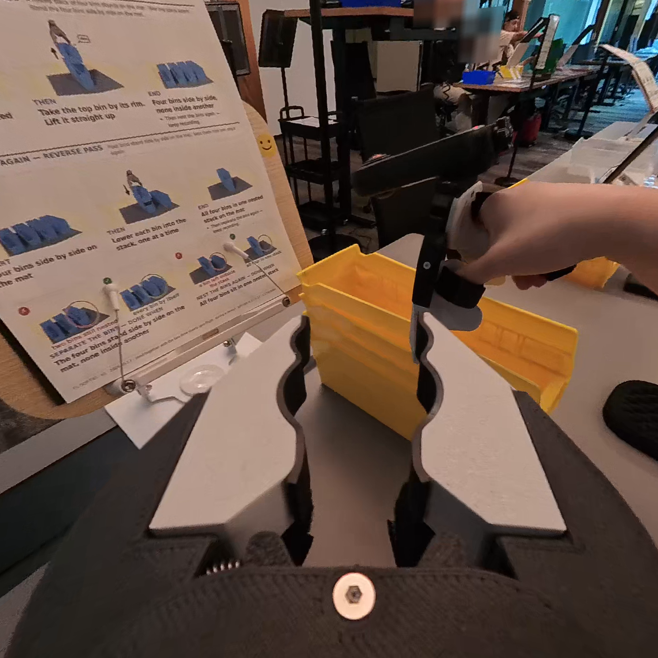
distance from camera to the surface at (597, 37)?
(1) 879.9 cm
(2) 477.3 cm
(2) 477.3 cm

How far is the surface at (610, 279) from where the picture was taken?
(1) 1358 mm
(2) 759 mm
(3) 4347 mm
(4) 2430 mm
(2) 759 mm

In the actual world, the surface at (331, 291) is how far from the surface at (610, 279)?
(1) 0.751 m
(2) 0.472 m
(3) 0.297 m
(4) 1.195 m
(1) 0.751 m

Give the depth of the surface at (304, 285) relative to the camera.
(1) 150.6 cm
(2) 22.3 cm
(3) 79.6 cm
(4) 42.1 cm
(4) 42.1 cm

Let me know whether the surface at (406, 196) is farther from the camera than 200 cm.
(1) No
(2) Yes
(1) No

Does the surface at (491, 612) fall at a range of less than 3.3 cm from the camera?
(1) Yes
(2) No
(2) No

